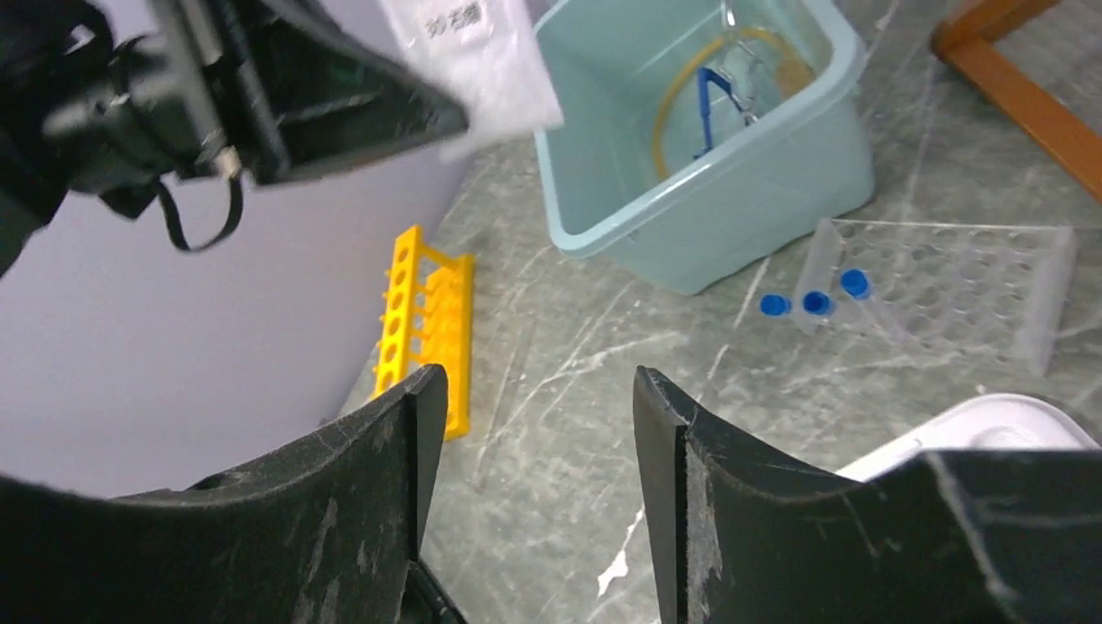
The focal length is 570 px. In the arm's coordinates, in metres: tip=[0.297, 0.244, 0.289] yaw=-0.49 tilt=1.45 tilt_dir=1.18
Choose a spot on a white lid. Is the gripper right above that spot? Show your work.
White lid: at (999, 421)
Spot straight below the gripper: (849, 532)
Error right in the image ≈ 0.092 m
Error up in the image ≈ 0.044 m
Image right, in the arm's axes = (cos(yaw), sin(yaw)) = (cos(-0.49), sin(-0.49)) = (0.882, -0.471)
Image up, in the arm's axes = (-sin(yaw), cos(yaw)) = (0.471, 0.882)
Move = error right × image right + error up × image up = 0.092 × (0.882, -0.471) + 0.044 × (0.471, 0.882) = (0.102, -0.005) m
Goal = tip + move = (0.297, 0.244) + (0.102, -0.005) = (0.399, 0.239) m
Length of the move = √(0.102² + (-0.005)²) = 0.102 m
Lined up (within 0.02 m)? 0.102 ≥ 0.02, so no
